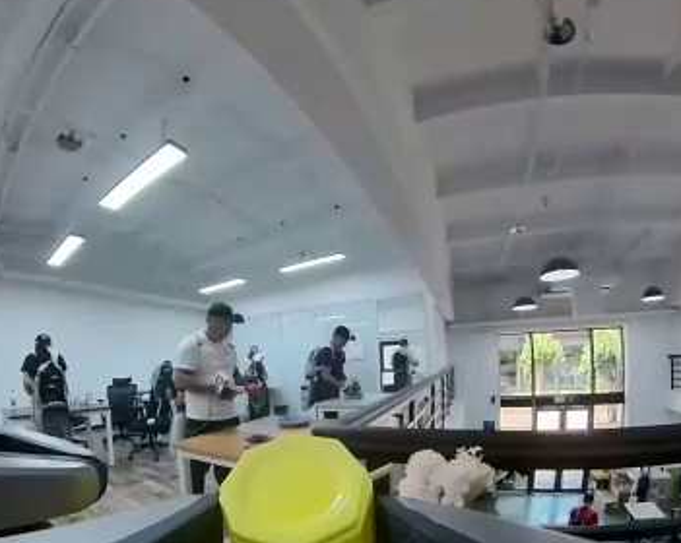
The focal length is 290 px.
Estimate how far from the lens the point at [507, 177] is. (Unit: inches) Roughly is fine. 159 inches from the camera.
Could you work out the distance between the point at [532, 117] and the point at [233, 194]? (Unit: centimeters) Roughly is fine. Somewhere around 398 centimeters.
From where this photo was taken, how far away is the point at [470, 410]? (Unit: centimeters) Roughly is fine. That's 622 centimeters.
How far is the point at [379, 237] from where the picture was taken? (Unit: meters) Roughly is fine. Close to 5.87 meters.
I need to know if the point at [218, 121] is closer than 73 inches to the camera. No.
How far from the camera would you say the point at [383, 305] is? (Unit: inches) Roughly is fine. The point at [383, 305] sits about 222 inches away.
